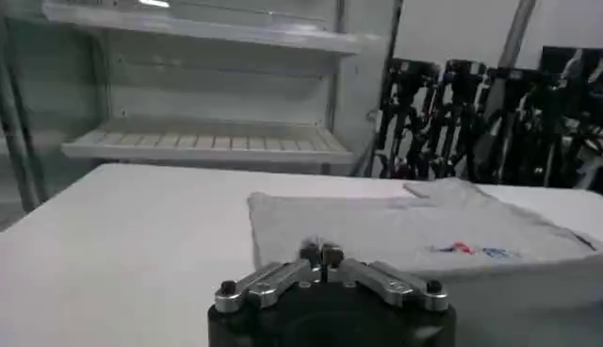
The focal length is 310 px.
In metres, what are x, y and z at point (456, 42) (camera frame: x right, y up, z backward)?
(0.827, 0.723, -1.658)

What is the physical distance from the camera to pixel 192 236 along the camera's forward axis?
44.2 centimetres

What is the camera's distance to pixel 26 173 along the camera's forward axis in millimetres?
808

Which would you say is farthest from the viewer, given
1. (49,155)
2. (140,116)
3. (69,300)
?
(140,116)

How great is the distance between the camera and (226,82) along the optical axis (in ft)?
4.165

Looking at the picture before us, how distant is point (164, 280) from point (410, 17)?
65.58 inches

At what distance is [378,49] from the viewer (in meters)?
0.939

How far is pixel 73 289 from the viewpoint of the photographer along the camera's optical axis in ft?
1.082

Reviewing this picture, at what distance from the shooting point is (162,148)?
3.120ft

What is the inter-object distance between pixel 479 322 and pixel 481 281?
0.080 metres

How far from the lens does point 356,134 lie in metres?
1.096

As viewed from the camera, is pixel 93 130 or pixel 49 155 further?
pixel 93 130

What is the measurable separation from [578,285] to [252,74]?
3.891 ft

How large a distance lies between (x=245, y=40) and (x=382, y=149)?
72.2 centimetres

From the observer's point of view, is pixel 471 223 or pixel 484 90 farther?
pixel 484 90

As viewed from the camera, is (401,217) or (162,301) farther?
(401,217)

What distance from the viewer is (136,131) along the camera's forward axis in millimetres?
1076

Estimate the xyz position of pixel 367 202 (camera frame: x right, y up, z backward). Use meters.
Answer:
(0.127, -0.048, -0.606)

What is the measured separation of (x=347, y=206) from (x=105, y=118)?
1072 millimetres

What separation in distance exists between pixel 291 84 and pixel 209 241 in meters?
1.019

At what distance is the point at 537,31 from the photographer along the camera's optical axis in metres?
1.725

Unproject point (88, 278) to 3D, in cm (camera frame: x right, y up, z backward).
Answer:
(-24.1, -11.3, -34.6)

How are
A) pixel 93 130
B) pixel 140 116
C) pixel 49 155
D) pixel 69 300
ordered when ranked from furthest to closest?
pixel 140 116
pixel 93 130
pixel 49 155
pixel 69 300
